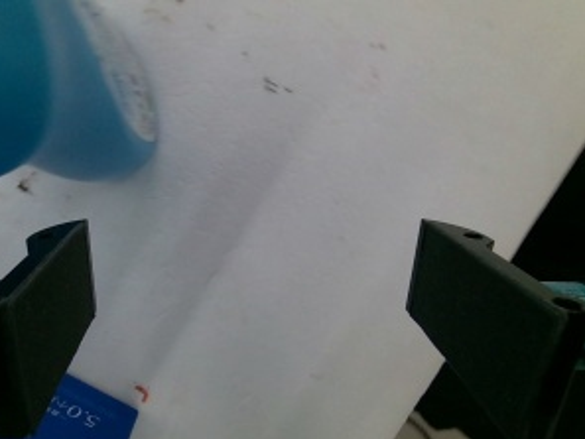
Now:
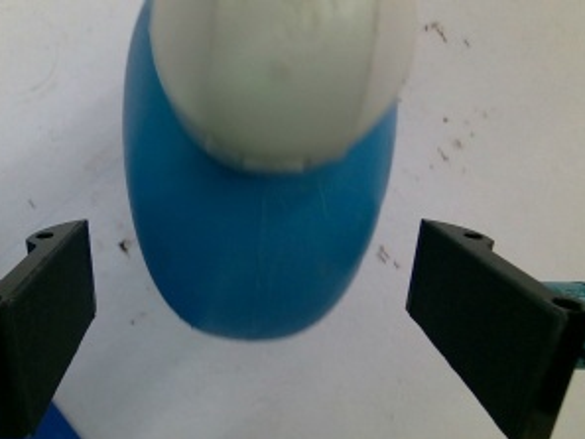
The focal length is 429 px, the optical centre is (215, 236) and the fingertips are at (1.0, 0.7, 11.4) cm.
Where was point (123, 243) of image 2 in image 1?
[21, 184]
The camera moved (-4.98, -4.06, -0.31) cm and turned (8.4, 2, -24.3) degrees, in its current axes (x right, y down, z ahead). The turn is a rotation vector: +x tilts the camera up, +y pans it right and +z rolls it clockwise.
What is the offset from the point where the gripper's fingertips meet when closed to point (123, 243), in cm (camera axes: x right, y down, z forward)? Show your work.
Match in image 1: (21, 184)
Lens distortion: small
Corrected for the turn = (21, 184) rotated by (-8.4, -2, 24.3) degrees = (33, 167)
Parallax in x = 33 - 123 = -90 px
Pixels from centre = 33 - 215 = -182 px
Depth = (focal length · move right - pixels from centre · move ahead) / parallax = (429 · (-4.98) - (-182) · (-0.31)) / (-90) = (-2136.42 - 56.42) / (-90) = -2192.84 / (-90) = 24.4 cm
Right of the camera = (x - centre x) · depth / focal length = (123 - 215) · 24.4 / 429 = -5.2 cm
Down from the camera = (y - centre y) · depth / focal length = (243 - 236) · 24.4 / 429 = 0.4 cm
From the fingertips = (right, down, depth) - fingertips = (-5.2, 0.4, 24.4) - (1.0, 0.7, 11.4) = (-6.2, -0.3, 13.0) cm
Between the fingers? no
